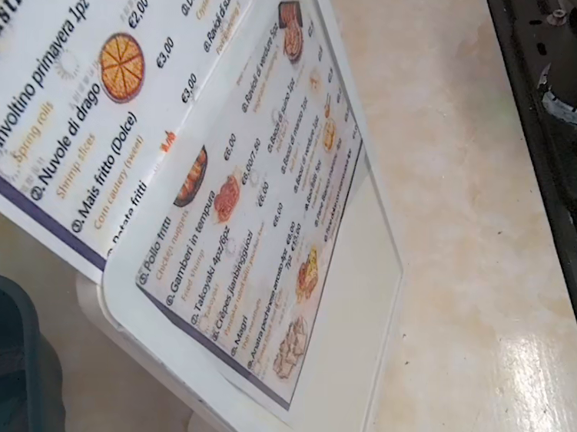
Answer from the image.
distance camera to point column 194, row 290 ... 16.0 cm.
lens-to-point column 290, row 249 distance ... 21.6 cm.
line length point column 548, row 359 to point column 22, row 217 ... 31.4 cm.
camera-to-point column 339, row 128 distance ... 25.6 cm.
